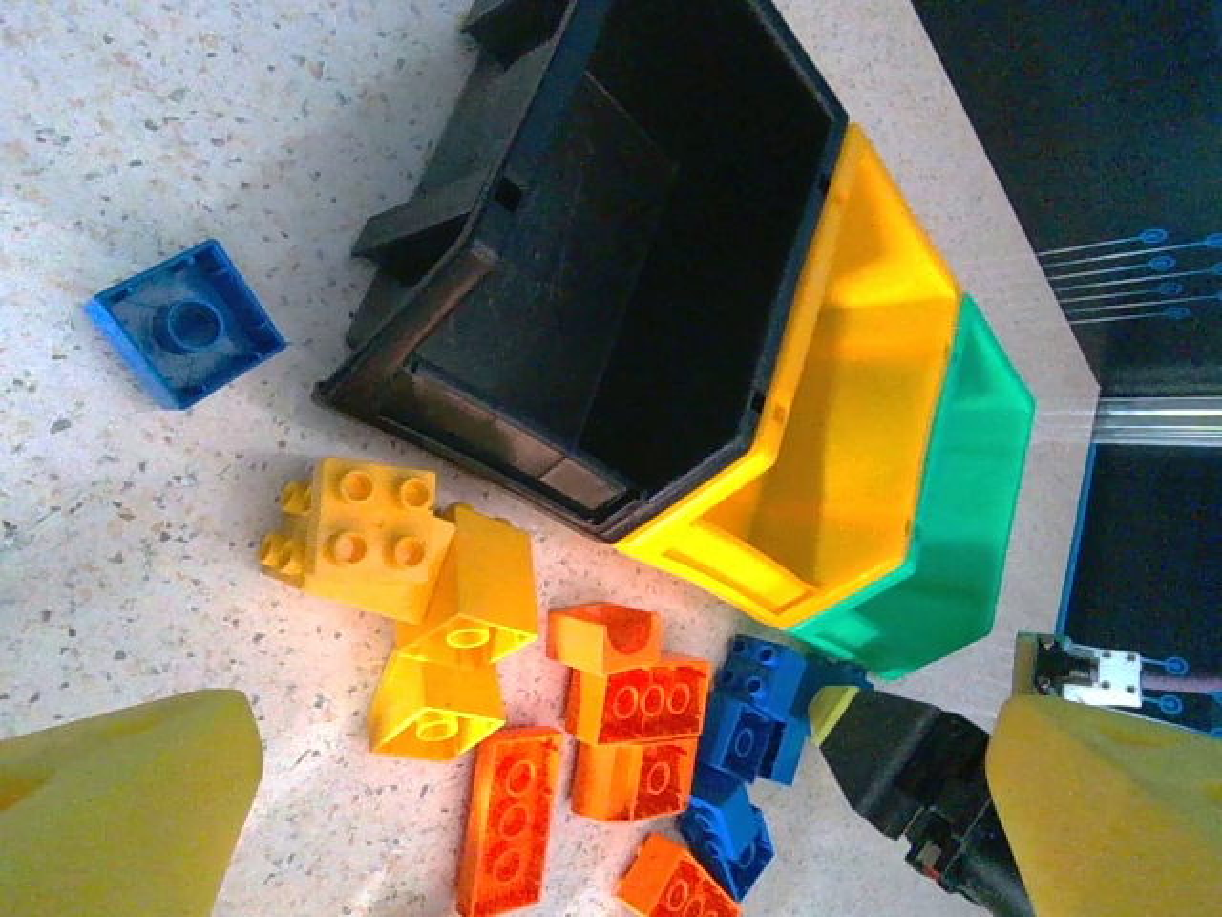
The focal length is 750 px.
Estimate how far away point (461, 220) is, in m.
0.186
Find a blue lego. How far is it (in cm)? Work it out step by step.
Location: (188, 325)
Opposite edges: (129, 362), (245, 284)
Apparent size = sqrt((245 - 129)^2 + (362 - 284)^2) = 140 px
Real size ≈ 3.3 cm
Depth = focal length * real size / apparent size = 750 * 3.3 / 140 = 17.7 cm
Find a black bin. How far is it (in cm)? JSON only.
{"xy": [569, 319], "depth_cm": 28.9}
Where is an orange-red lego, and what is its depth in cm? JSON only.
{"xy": [520, 759], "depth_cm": 26.9}
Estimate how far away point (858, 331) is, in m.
0.378
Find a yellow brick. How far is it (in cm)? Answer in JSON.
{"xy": [482, 619], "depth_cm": 21.6}
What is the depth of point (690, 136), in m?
0.304
